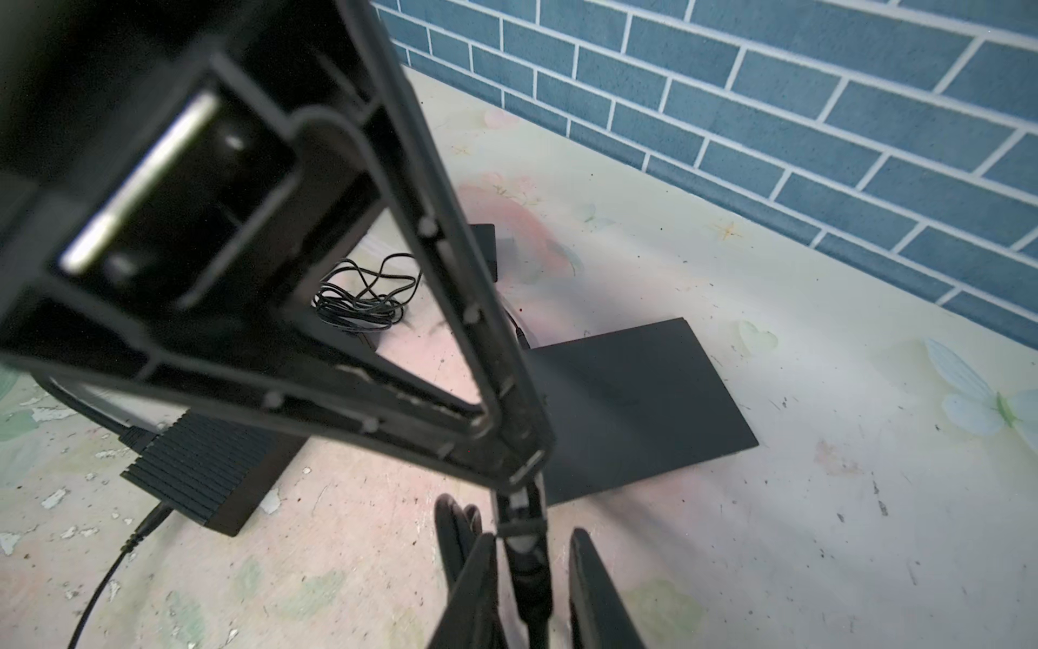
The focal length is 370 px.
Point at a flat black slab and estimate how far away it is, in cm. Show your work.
Position in the image: (634, 404)
Opposite edges: (614, 332), (654, 476)
Size in pixels = sqrt((654 - 614)**2 + (476 - 332)**2) = 149 px
Real size ~ 10.8 cm
Distance from the camera = focal length * real size / size in pixels = 370 * 10.8 / 149 = 26.8 cm
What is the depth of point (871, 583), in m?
0.220
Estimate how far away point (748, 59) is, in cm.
35.9
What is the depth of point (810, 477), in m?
0.254
